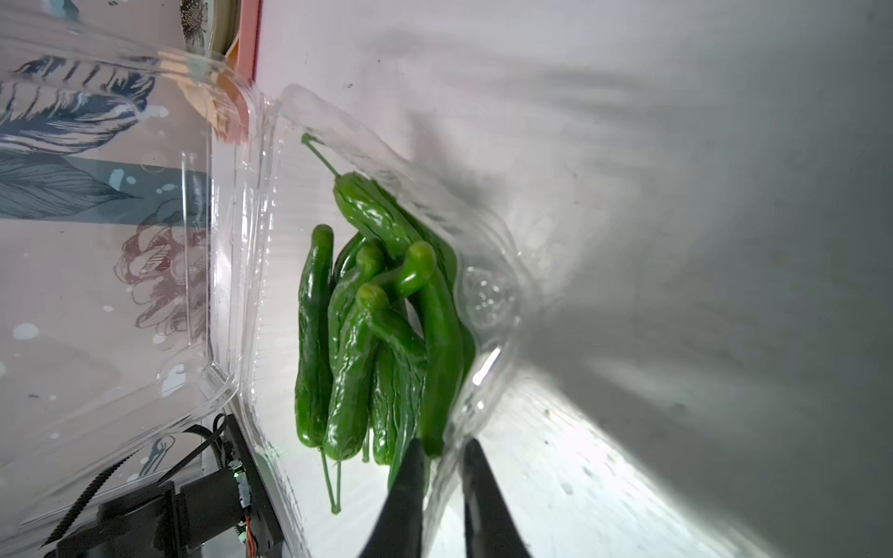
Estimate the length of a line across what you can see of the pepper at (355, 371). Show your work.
Actual span: about 1.3 cm
Edges: (335, 368), (370, 374)
Span in the image = sqrt((370 - 335)^2 + (374 - 368)^2) = 36 px
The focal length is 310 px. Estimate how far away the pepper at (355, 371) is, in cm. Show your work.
Depth = focal length * actual span / span in the image = 310 * 1.3 / 36 = 11.2 cm
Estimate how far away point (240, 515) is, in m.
0.359
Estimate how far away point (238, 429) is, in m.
0.421
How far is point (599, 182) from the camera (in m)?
0.094
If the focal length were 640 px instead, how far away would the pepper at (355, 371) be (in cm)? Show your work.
Depth = focal length * actual span / span in the image = 640 * 1.3 / 36 = 23.1 cm
